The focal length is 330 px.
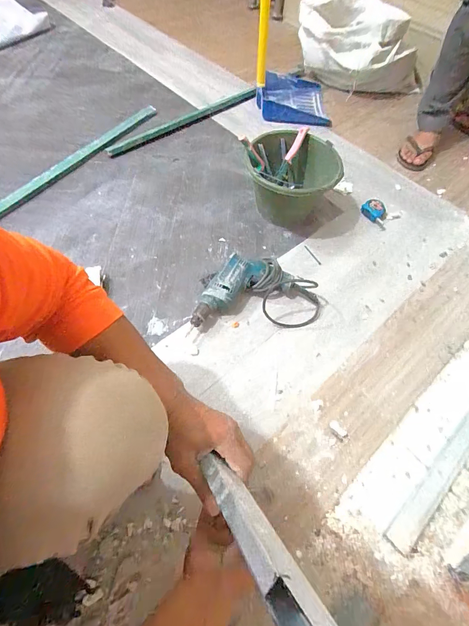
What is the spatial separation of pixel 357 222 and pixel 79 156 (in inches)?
34.47

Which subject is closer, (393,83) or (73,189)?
(73,189)

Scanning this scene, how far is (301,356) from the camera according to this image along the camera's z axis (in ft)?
2.394

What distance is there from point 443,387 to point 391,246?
39.8cm

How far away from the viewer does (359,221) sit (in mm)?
926

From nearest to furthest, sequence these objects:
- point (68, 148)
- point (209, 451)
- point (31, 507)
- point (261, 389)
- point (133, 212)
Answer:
point (31, 507) < point (209, 451) < point (261, 389) < point (133, 212) < point (68, 148)

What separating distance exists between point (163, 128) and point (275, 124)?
401 mm

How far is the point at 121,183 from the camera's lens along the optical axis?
3.197ft

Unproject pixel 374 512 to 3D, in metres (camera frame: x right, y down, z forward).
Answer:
(0.246, 0.348, 0.591)

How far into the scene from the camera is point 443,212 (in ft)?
3.094

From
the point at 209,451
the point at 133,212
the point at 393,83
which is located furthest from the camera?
the point at 393,83

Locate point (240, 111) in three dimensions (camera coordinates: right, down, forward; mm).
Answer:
(22, -765, 1188)

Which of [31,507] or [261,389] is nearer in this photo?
[31,507]

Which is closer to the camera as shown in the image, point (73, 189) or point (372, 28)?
point (73, 189)

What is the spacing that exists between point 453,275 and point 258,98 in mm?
936

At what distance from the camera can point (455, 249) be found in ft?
2.884

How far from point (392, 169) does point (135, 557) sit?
1.200 m

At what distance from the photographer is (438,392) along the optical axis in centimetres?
68.9

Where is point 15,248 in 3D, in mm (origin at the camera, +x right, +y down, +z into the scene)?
(-205, -61, 304)

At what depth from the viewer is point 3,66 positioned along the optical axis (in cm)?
130.2

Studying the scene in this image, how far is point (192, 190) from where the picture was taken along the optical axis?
99.5 cm

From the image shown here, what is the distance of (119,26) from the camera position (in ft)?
5.322

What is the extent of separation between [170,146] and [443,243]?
2.947ft
